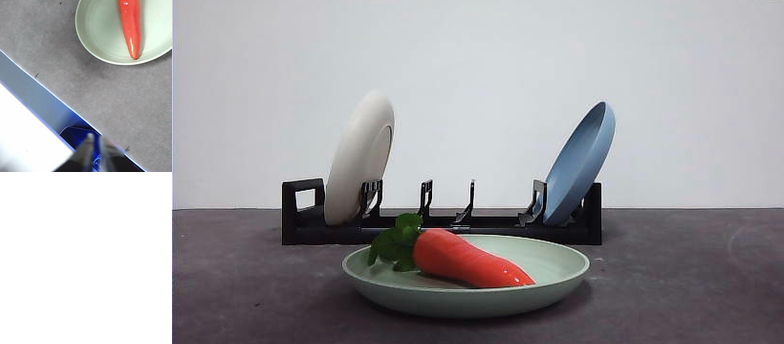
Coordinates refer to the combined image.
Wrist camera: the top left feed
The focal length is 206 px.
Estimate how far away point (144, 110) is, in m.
0.323
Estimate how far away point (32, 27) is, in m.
0.423
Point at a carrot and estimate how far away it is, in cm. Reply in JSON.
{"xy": [130, 21], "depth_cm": 33.2}
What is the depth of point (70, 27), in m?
0.399
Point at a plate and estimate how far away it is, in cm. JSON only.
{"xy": [166, 19], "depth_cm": 34.4}
